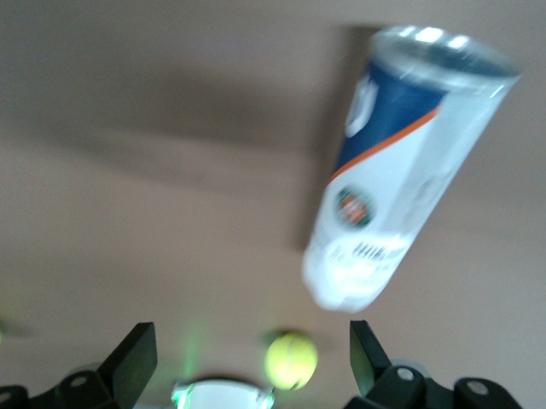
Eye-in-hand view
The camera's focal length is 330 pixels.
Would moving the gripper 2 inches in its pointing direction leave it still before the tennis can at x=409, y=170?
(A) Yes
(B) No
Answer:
(B)
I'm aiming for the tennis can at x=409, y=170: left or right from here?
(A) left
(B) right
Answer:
(B)
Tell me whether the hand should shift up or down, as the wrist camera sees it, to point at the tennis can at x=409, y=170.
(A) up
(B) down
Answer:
(A)
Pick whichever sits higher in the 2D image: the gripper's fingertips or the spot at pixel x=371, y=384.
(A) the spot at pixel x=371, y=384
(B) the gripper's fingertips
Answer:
(B)
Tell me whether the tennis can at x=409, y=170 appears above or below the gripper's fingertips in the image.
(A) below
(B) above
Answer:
(B)
